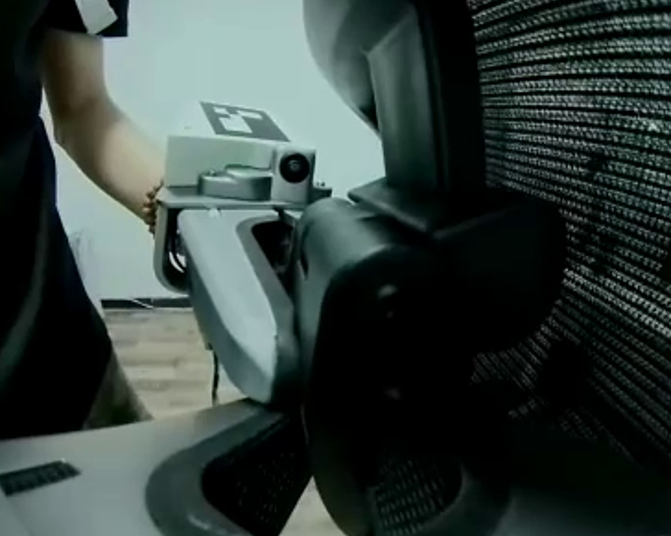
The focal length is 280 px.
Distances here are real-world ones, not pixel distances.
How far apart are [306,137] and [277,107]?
0.30 metres

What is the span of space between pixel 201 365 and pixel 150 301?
3.049ft

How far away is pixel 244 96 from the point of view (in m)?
1.66

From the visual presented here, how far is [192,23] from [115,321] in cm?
228.5

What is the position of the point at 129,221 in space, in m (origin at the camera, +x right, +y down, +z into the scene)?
(-1.567, -0.328, 1.819)

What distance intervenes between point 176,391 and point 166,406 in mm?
112

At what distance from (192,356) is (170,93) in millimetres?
1768

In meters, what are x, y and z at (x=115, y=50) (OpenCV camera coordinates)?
(-1.539, -1.478, 1.289)

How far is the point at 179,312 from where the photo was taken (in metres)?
2.08

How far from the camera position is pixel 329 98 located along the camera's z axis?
1777 mm

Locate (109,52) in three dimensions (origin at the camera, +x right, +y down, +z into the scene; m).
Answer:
(-1.582, -1.469, 1.281)

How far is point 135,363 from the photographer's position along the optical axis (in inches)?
58.89

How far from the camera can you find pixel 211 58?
4.921ft

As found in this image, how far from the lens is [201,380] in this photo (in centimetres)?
145.2

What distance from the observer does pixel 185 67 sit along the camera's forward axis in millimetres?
1480

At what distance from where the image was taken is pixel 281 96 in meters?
1.71

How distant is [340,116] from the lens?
1.84 meters
